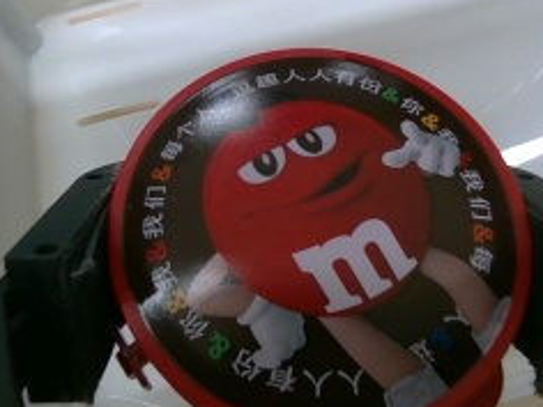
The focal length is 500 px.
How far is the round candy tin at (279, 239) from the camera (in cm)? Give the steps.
True span ≈ 6.5 cm
Opposite edges: (111, 239), (528, 239)
Span in the image = 528 − 111 = 417 px
Distance from the camera = focal length × true span ÷ span in the image = 500 × 6.5 ÷ 417 = 7.8 cm
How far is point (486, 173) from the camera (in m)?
0.083
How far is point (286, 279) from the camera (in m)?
0.074
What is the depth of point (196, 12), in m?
0.229
